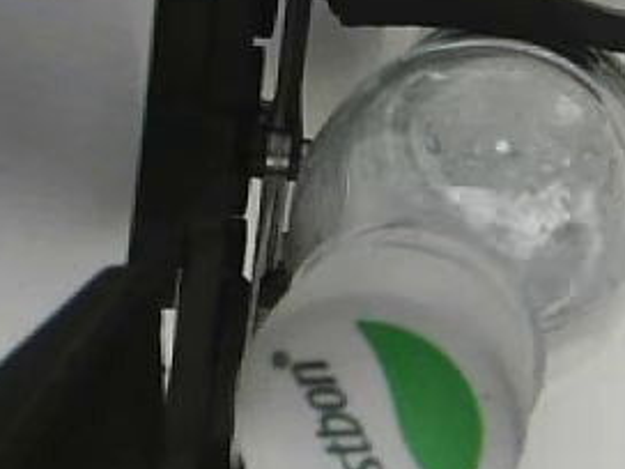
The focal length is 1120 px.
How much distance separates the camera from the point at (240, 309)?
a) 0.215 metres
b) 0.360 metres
a

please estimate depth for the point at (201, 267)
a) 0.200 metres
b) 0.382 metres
a

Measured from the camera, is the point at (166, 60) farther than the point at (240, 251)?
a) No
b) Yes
a

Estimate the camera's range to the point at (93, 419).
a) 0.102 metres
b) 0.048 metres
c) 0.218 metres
a

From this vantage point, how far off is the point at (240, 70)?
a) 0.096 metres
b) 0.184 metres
b

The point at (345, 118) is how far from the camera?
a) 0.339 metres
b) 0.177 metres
b

